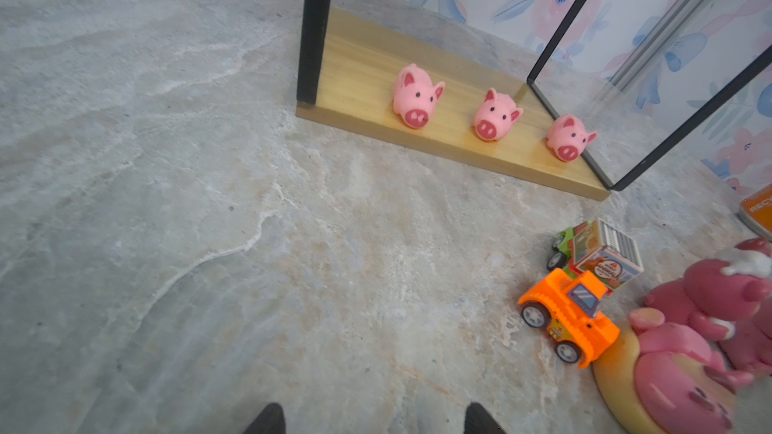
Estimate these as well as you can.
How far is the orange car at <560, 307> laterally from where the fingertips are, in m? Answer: Right 0.097 m.
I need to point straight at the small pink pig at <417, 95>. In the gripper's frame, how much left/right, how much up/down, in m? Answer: Right 0.033 m / up 0.085 m.
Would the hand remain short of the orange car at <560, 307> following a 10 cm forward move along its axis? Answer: No.
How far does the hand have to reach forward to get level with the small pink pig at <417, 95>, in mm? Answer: 170 mm.
